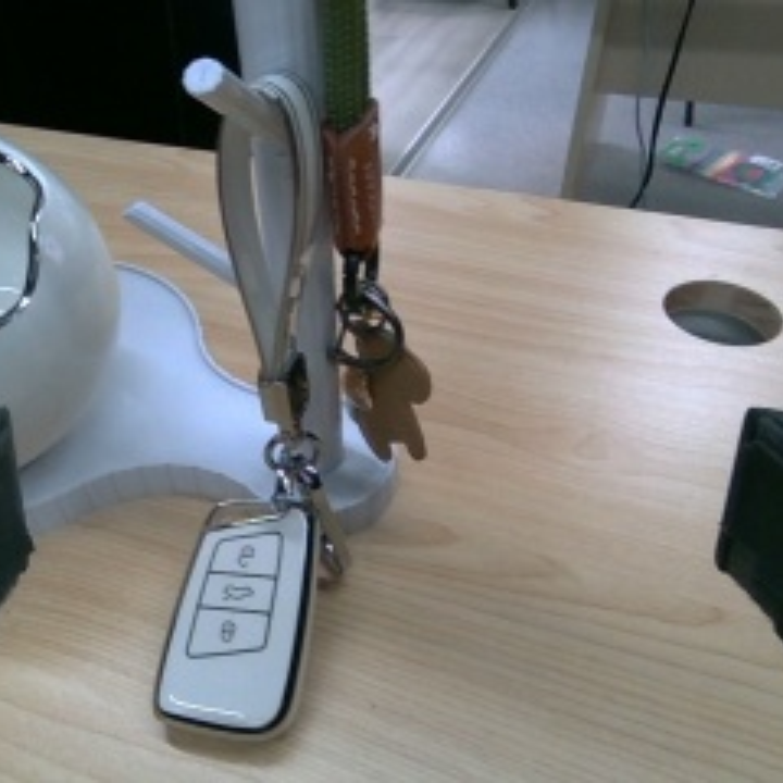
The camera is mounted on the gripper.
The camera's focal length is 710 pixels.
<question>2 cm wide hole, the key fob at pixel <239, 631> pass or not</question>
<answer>no</answer>
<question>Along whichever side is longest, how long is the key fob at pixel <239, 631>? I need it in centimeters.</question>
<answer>6.5</answer>
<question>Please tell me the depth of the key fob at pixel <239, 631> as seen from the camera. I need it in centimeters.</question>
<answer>19.7</answer>
